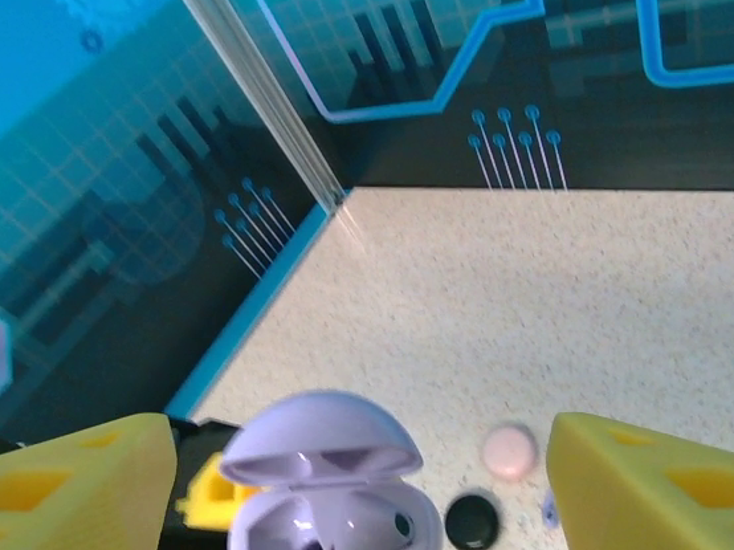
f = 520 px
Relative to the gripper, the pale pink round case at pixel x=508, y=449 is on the right.
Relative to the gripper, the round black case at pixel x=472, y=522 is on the right.
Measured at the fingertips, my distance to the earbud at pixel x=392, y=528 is 3.4 cm.
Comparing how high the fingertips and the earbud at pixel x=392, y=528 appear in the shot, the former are higher.
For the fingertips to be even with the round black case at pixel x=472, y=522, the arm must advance 22.7 cm.
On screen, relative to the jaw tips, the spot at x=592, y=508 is lower.
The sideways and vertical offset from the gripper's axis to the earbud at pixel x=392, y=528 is 0.8 cm right and 3.2 cm down.
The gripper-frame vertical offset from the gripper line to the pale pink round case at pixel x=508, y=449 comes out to 30.5 cm down.
